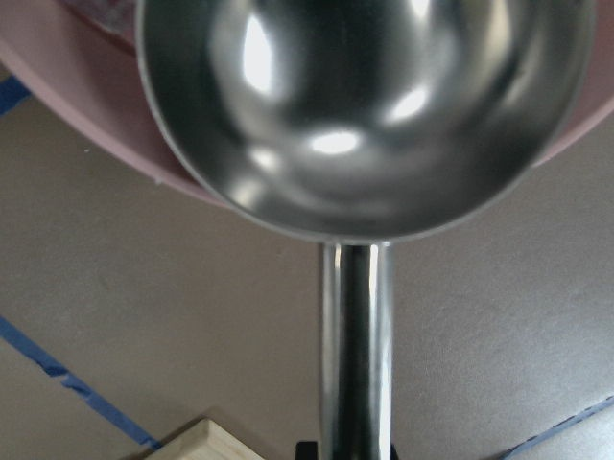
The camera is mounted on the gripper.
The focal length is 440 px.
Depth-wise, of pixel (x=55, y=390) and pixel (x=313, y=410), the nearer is pixel (x=55, y=390).
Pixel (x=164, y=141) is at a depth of 11.9 cm.
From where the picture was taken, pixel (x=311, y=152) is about 12.3 cm away.
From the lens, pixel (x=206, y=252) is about 22.9 cm away.
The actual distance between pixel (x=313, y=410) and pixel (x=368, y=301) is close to 21.6 cm.
